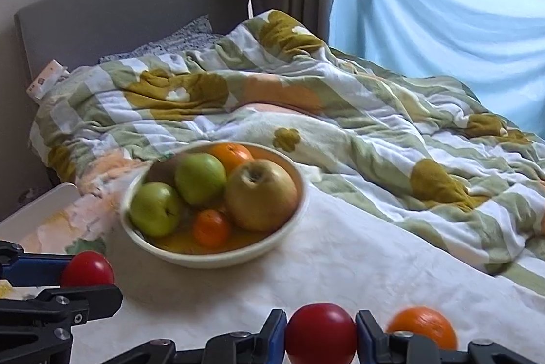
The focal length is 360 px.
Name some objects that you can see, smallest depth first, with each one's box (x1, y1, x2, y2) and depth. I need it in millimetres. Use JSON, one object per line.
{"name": "orange fruit", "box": [386, 306, 458, 350], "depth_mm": 249}
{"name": "green apple", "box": [129, 182, 182, 238], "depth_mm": 311}
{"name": "orange fruit", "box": [192, 209, 232, 249], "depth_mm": 320}
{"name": "green apple", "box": [175, 153, 227, 206], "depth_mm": 329}
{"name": "orange fruit", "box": [209, 143, 254, 175], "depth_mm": 374}
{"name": "patterned pillow", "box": [99, 15, 223, 64], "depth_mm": 1266}

